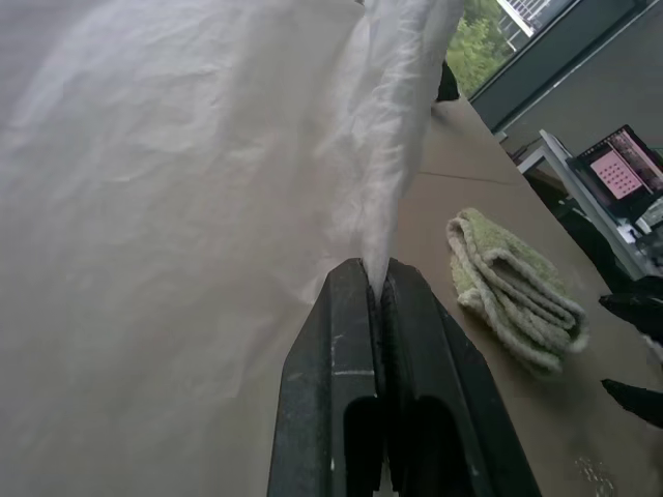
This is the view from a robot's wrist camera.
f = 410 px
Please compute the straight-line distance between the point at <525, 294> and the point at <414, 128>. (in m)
Best guess: 0.314 meters.
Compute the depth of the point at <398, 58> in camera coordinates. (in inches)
Looks like 4.3 inches.
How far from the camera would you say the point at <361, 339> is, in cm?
The point at <361, 339> sits about 6.5 centimeters away.
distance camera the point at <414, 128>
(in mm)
Roughly 101 millimeters.
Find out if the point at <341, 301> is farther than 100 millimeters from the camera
no
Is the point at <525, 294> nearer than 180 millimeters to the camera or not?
no
